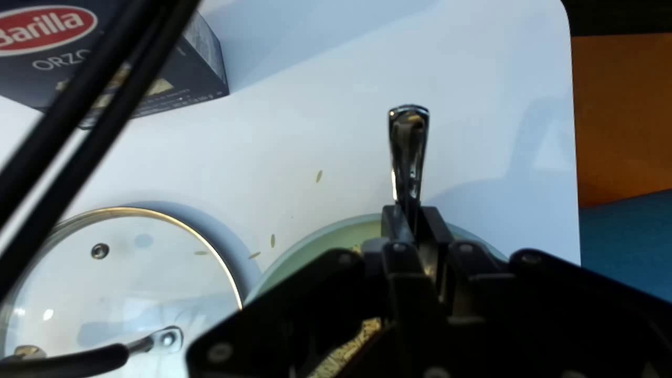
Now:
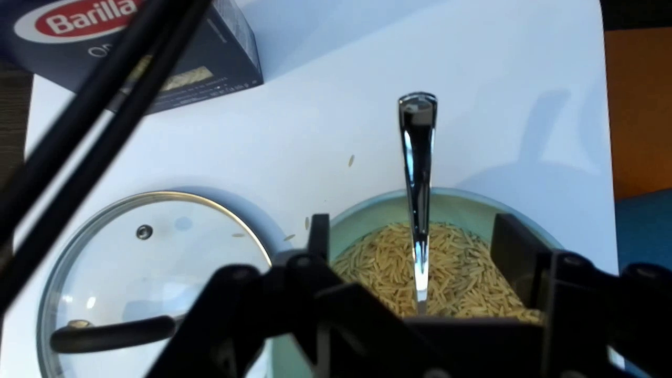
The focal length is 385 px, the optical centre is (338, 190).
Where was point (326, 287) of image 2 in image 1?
on the gripper
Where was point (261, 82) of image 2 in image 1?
[227, 93]
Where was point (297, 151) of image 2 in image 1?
[264, 166]
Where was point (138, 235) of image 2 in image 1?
[93, 254]
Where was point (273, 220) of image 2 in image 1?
[238, 237]
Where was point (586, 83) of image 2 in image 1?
[554, 101]
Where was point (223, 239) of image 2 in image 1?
[185, 256]
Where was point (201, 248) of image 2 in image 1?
[162, 266]
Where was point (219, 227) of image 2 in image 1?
[181, 244]
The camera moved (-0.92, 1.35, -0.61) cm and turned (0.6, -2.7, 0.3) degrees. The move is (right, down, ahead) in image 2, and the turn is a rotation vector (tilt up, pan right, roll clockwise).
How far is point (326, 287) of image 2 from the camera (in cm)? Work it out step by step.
Same point in image 1: it moves with the camera, so can't triangulate
Estimated depth ≈ 10.4 cm
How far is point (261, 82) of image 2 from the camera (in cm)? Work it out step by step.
Same point in image 1: (227, 93)
Lens distortion: small
With the camera's turn undone = (227, 93) rotated by (-0.6, 2.7, -0.3) degrees = (246, 99)
Shift in y = 99 - 82 = 17 px
Pixels from centre = 99 - 190 = -91 px
Depth = (focal length · move down - pixels from centre · move ahead) / shift = (385 · 1.35 - (-91) · (-0.61)) / 17 = (519.75 - 55.51) / 17 = 464.24 / 17 = 27.3 cm
